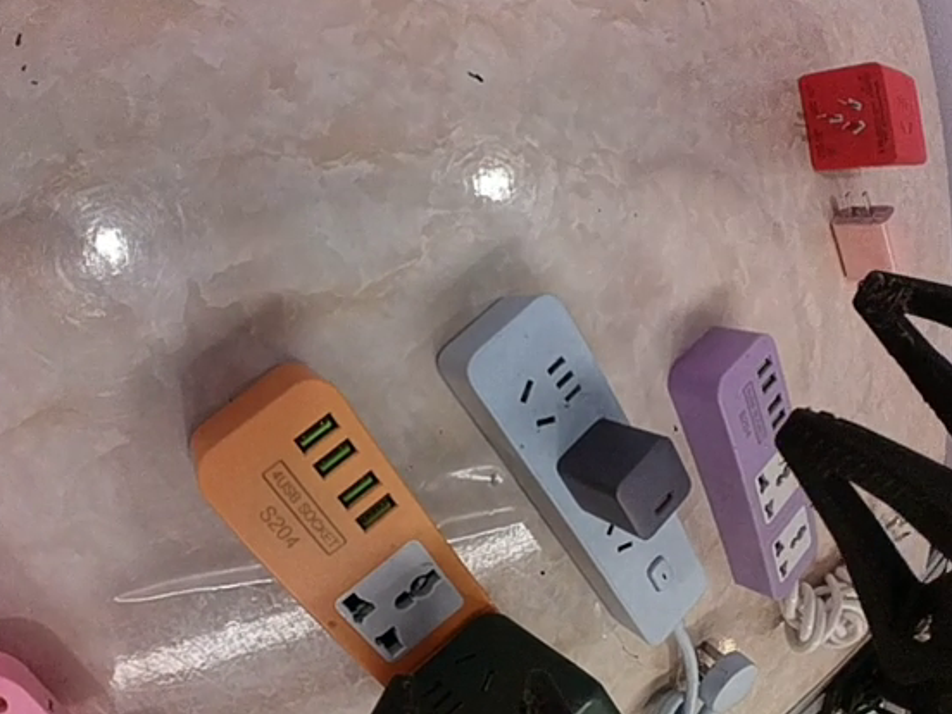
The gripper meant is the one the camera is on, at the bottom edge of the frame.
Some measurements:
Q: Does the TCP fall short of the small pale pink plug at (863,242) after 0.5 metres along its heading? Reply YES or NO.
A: NO
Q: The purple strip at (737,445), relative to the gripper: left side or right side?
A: right
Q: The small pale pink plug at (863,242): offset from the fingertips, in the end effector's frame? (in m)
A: right 0.248 metres, up 0.034 metres, forward 0.258 metres
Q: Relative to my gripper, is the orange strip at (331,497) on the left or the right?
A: left
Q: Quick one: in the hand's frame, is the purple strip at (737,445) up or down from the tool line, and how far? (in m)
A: down 0.047 metres
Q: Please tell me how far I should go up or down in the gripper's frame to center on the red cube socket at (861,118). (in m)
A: up 0.109 metres
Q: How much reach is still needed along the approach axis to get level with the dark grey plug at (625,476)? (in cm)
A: roughly 9.3 centimetres
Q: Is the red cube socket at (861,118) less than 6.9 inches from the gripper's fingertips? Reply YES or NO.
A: NO
